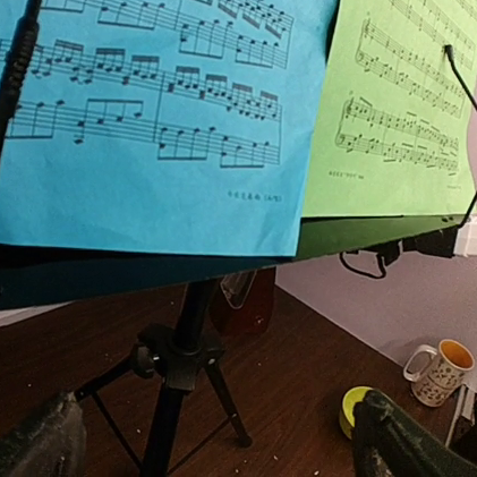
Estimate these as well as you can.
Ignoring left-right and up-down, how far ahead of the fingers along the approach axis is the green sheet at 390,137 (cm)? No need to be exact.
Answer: 15 cm
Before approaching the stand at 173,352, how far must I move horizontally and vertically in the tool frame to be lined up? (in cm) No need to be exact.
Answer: left: 3 cm and down: 12 cm
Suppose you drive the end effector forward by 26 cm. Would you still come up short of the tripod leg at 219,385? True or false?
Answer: false
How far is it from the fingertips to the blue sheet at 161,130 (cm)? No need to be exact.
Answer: 9 cm
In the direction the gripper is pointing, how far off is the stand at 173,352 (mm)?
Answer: 141 mm
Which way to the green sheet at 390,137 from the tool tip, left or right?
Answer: right
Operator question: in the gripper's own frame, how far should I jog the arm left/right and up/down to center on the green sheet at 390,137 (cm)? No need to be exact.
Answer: right: 10 cm and up: 4 cm
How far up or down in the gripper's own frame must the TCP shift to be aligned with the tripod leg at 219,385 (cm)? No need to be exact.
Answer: down: 20 cm
